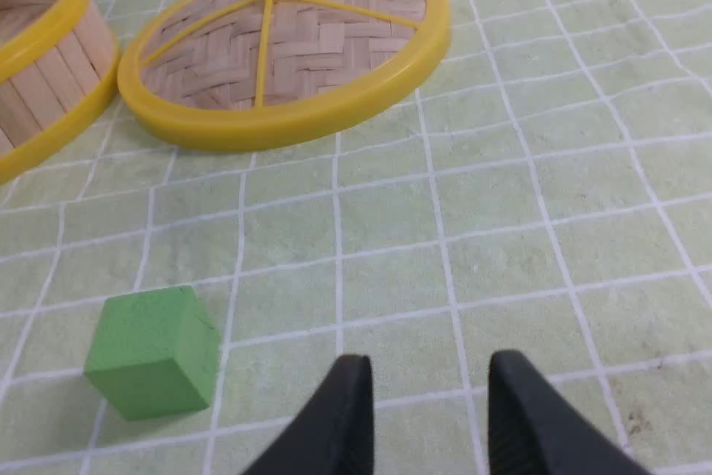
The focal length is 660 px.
Prompt: Teleop here, how wide is the green cube so I can set the jaws? Answer in centimeters. Return JSON.
Response: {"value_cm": 4.8}

Prompt: How far does the green cube lie from the point of view of this shot? Answer in centimeters. Return JSON.
Response: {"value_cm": 21.9}

